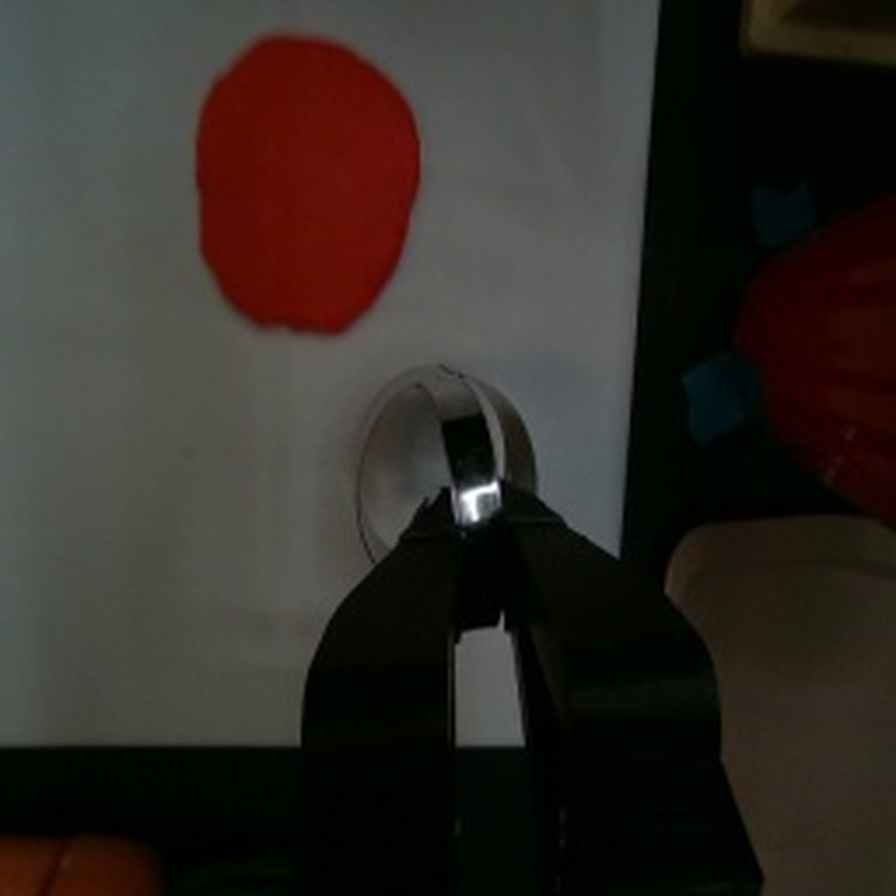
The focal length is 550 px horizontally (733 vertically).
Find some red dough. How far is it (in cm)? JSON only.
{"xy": [309, 183], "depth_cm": 19.9}
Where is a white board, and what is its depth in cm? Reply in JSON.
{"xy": [141, 526], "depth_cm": 21.0}
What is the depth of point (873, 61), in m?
0.206
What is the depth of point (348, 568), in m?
0.220
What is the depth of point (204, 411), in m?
0.207
